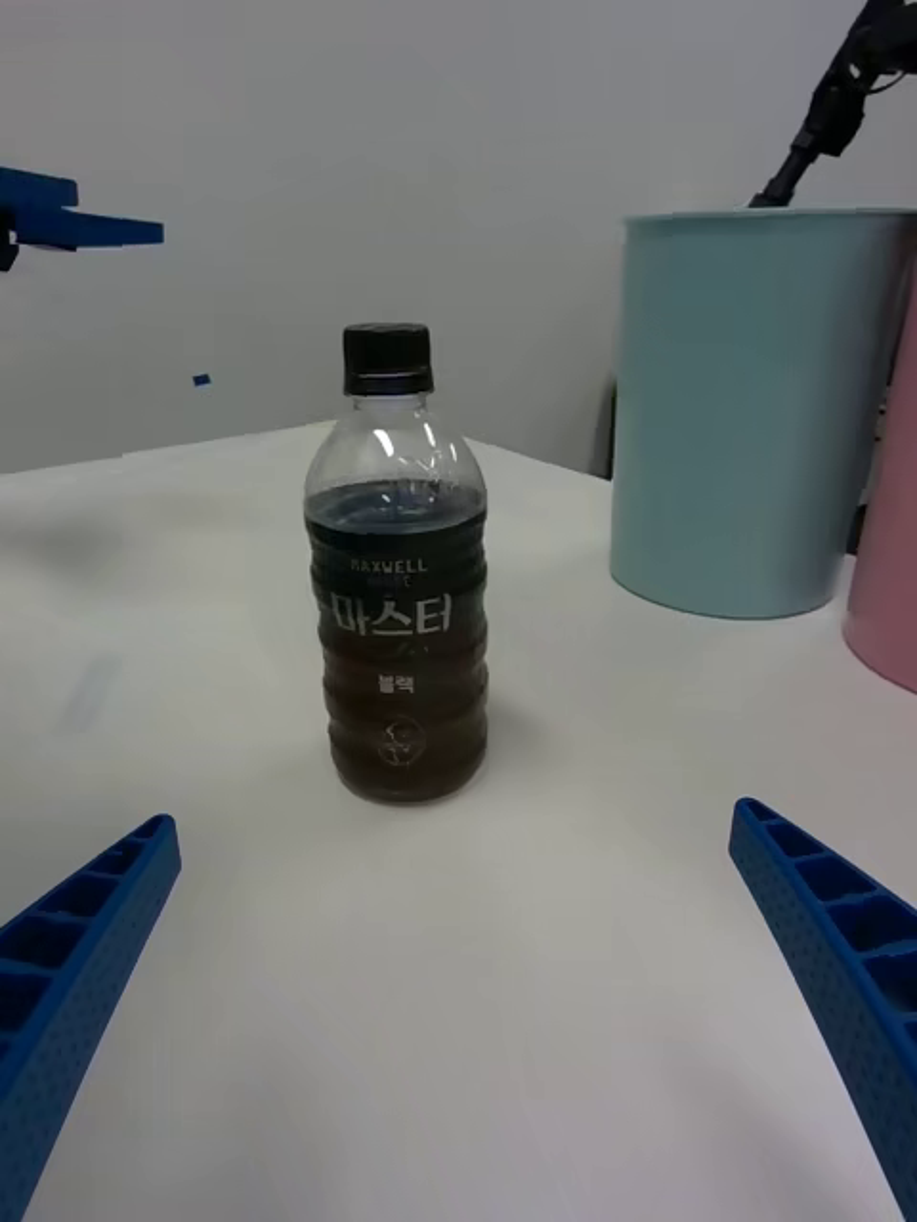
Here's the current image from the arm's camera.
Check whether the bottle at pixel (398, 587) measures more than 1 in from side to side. yes
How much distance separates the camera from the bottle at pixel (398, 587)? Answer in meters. about 0.262 m
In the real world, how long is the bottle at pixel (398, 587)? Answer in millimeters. about 181 mm
